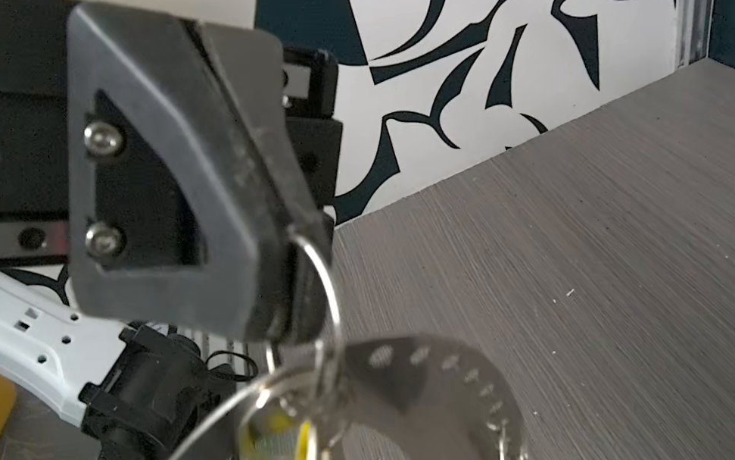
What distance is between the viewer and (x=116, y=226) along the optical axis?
11.5 cm

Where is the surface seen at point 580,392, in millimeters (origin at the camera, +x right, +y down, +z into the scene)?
(178, 126, 423)

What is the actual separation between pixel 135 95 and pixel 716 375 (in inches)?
18.05

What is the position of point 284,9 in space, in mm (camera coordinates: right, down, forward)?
(-96, -242, 591)

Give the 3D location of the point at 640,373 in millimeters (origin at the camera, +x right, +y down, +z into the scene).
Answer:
(227, 111, 418)

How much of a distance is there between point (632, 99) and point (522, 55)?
0.163 metres

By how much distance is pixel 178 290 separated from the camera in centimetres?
9.2

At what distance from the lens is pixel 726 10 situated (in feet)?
2.201

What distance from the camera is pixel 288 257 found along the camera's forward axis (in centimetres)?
7.3

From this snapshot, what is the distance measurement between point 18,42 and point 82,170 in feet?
0.091

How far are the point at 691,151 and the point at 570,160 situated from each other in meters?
0.135

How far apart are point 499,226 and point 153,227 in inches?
20.27

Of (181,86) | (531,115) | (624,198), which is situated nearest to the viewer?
(181,86)

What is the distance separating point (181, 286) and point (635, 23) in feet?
2.636

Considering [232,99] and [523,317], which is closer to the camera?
[232,99]

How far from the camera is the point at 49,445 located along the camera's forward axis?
560mm

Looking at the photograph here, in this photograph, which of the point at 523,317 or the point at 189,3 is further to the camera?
the point at 523,317

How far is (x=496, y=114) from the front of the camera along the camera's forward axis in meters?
0.737

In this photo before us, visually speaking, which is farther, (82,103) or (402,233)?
(402,233)

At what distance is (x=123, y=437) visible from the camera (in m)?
0.379

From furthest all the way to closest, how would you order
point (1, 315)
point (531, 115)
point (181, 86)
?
1. point (531, 115)
2. point (1, 315)
3. point (181, 86)

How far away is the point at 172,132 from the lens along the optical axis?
89mm

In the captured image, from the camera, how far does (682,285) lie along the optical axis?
1.512ft
